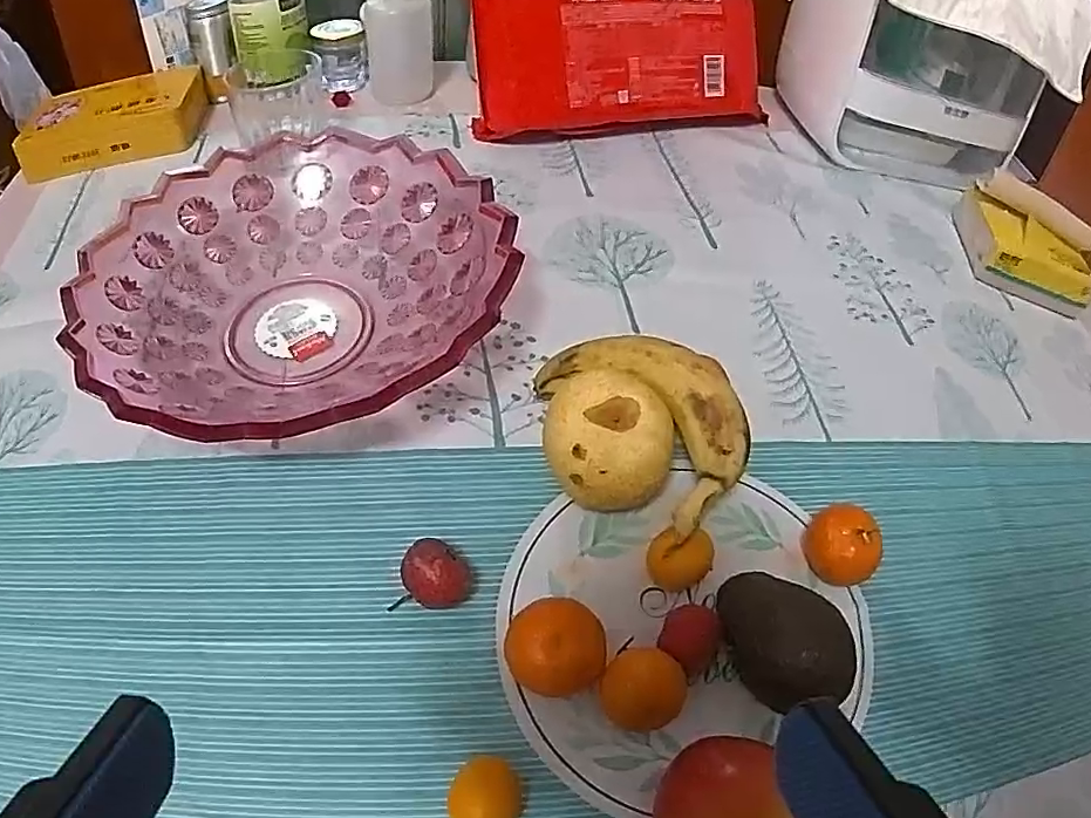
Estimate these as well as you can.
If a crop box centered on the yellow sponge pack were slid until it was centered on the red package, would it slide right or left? left
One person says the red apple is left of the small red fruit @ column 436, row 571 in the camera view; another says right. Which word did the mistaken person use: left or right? left
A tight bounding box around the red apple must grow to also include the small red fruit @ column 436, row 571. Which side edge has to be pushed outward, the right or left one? left
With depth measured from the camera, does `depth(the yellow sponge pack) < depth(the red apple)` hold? no
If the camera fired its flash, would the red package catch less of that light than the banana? yes
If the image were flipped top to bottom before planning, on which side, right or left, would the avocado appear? right
